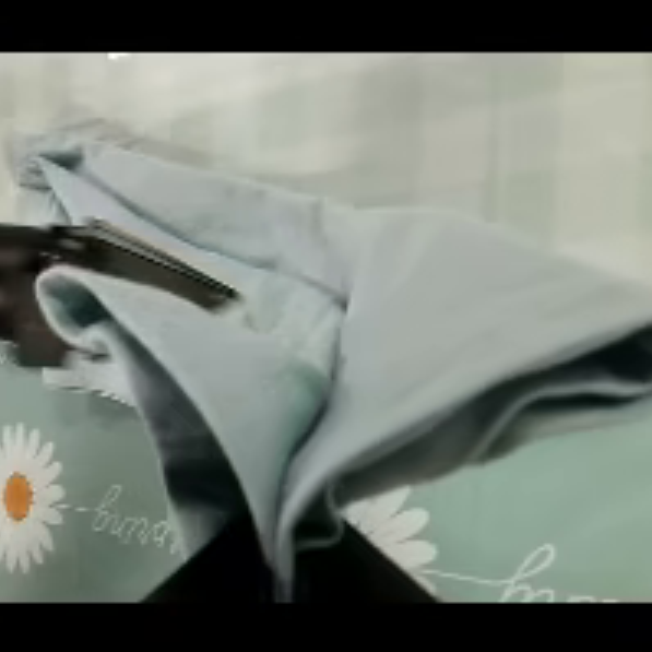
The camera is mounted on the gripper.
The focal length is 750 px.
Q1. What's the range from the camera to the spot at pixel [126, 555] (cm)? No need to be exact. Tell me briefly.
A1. In camera coordinates, the spot at pixel [126, 555] has a depth of 50 cm.

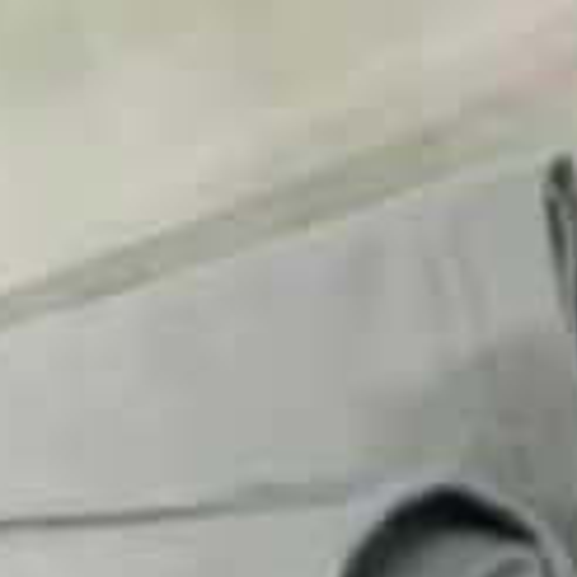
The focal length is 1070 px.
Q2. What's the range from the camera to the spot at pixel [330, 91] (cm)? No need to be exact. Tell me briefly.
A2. In camera coordinates, the spot at pixel [330, 91] has a depth of 21 cm.

